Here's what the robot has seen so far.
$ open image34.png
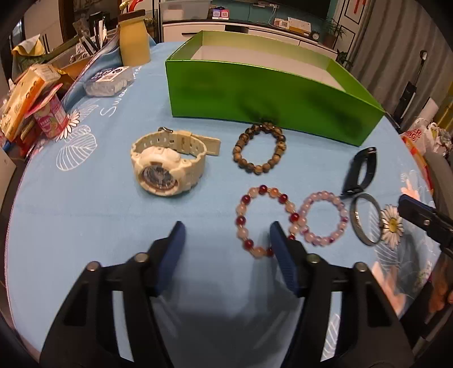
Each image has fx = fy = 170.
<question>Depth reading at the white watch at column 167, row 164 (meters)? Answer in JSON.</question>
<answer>{"result_m": 0.113}</answer>
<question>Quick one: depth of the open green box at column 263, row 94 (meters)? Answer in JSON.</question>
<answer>{"result_m": 0.163}</answer>
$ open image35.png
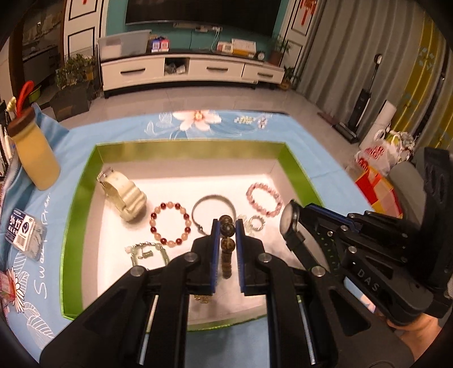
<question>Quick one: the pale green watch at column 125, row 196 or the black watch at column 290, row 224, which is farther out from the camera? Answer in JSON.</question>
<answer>{"result": "pale green watch"}</answer>
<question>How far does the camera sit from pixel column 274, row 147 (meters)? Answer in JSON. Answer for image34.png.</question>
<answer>{"result_m": 0.184}</answer>
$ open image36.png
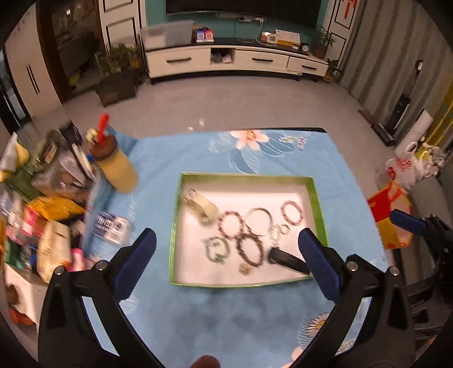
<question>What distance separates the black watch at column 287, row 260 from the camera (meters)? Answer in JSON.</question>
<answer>{"result_m": 0.295}</answer>
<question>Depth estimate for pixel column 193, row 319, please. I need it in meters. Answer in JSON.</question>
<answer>{"result_m": 0.243}</answer>
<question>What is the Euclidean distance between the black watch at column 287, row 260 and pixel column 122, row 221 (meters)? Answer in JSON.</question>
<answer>{"result_m": 0.340}</answer>
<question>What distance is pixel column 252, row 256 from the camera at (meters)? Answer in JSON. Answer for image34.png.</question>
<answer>{"result_m": 0.121}</answer>
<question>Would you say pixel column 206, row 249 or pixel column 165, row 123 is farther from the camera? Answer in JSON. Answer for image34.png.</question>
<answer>{"result": "pixel column 165, row 123"}</answer>
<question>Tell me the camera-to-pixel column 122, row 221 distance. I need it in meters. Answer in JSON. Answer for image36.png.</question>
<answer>{"result_m": 0.306}</answer>
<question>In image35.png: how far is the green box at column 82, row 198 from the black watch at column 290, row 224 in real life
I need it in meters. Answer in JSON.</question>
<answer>{"result_m": 0.213}</answer>
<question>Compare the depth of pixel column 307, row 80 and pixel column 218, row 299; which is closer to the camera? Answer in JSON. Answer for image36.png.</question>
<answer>{"result": "pixel column 218, row 299"}</answer>
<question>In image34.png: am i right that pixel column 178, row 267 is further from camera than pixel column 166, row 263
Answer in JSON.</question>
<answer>{"result": true}</answer>
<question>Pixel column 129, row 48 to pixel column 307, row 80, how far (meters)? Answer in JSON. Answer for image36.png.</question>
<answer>{"result_m": 2.170}</answer>
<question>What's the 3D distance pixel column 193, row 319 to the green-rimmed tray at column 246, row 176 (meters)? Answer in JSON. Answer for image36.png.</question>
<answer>{"result_m": 0.302}</answer>
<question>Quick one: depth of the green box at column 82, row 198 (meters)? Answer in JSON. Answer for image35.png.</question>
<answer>{"result_m": 0.142}</answer>
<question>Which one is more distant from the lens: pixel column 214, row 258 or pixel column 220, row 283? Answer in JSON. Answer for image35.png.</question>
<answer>{"result": "pixel column 220, row 283"}</answer>
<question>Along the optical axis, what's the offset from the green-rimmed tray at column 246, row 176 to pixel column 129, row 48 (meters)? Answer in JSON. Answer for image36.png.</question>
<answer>{"result_m": 0.798}</answer>
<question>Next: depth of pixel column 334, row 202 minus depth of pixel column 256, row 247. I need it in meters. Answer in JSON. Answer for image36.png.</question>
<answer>{"result_m": 0.069}</answer>
